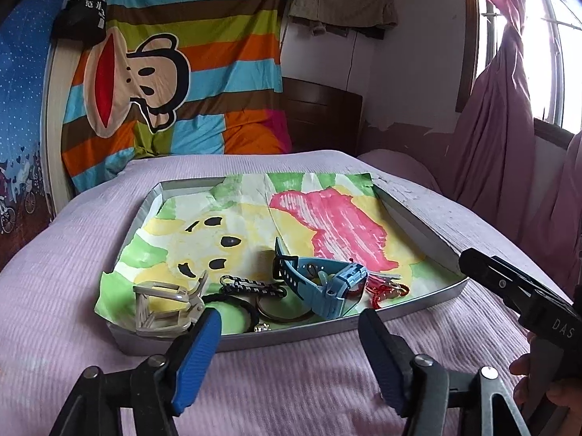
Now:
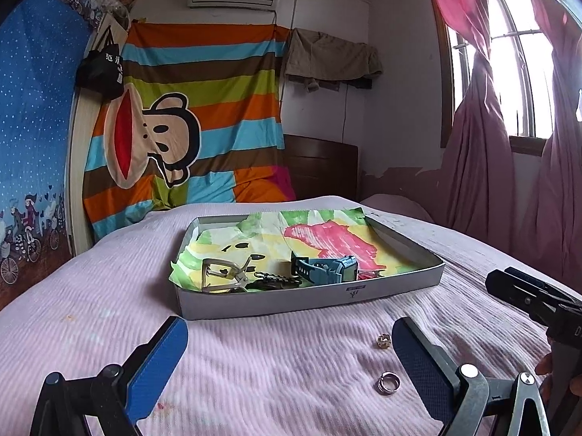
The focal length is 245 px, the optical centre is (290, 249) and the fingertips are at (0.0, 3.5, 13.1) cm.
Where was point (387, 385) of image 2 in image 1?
out of view
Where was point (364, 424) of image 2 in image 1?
out of view
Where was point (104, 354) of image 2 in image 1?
[38, 424]
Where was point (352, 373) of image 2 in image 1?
out of view
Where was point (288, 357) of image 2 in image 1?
[261, 413]
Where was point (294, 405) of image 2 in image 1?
out of view
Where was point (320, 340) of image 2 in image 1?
[305, 392]
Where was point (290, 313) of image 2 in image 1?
[266, 349]
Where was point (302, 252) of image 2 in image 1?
[291, 237]
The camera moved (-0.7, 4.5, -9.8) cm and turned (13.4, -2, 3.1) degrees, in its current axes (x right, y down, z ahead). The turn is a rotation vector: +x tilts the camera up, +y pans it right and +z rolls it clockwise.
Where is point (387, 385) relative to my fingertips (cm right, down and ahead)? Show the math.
Match in image 1: out of view, so can't triangulate
Depth by eye ≈ 17.7 cm
Right of the camera ≈ 8.5 cm
Down from the camera ≈ 11.8 cm
From the fingertips = (right, down, depth) - fingertips = (8.5, 11.8, 17.7) - (0.0, 3.5, 13.1) = (8.5, 8.3, 4.6) cm
Between the fingers? no
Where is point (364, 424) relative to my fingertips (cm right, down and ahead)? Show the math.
Match in image 1: out of view, so can't triangulate
Depth by eye ≈ 13.7 cm
Right of the camera ≈ 5.4 cm
Down from the camera ≈ 12.6 cm
From the fingertips = (right, down, depth) - fingertips = (5.4, 12.6, 13.7) - (0.0, 3.5, 13.1) = (5.4, 9.1, 0.6) cm
Between the fingers? no
